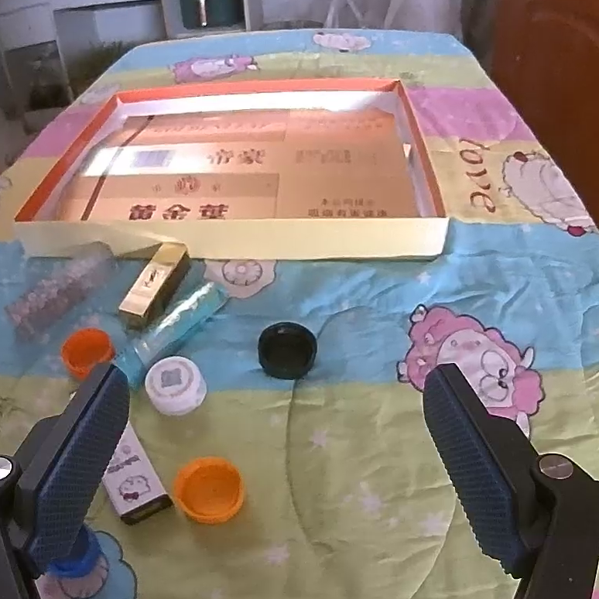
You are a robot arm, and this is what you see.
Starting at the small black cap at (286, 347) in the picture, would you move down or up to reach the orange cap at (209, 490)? down
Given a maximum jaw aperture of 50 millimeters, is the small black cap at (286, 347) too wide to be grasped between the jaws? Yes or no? No
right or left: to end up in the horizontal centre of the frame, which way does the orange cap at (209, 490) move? right
